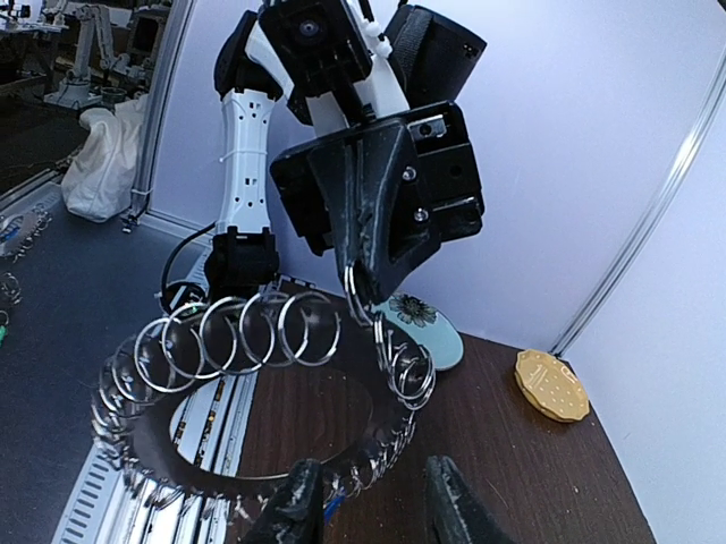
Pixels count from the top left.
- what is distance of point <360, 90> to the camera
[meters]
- approx. 0.17 meters
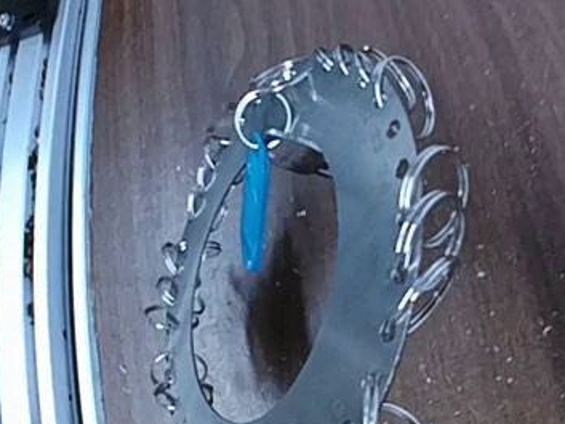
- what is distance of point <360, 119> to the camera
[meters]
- approx. 0.14 meters
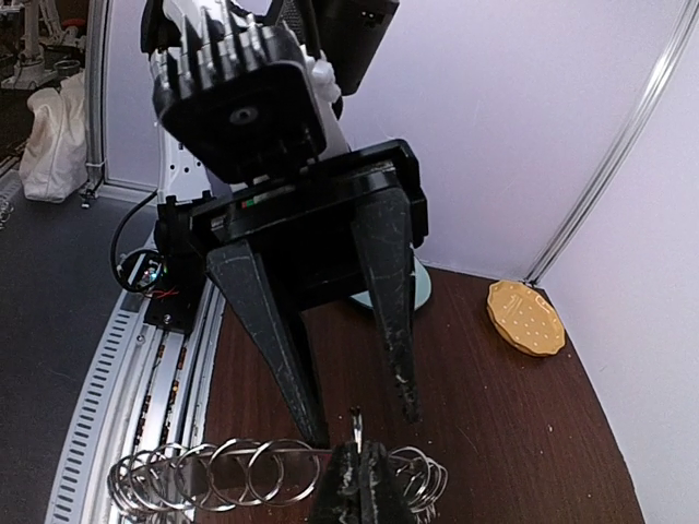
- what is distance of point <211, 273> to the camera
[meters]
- approx. 0.13 meters
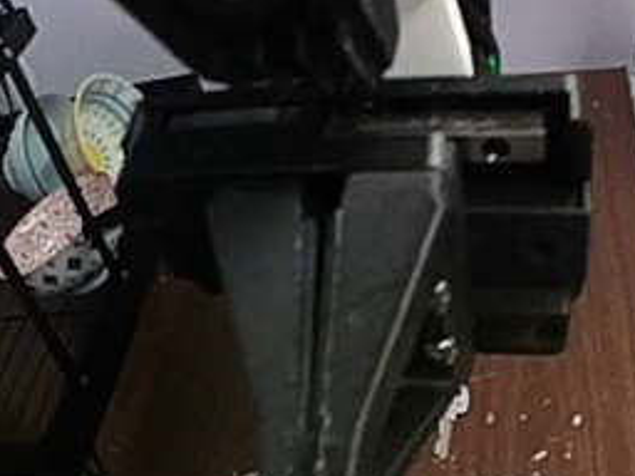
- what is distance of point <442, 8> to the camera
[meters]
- approx. 0.16 meters
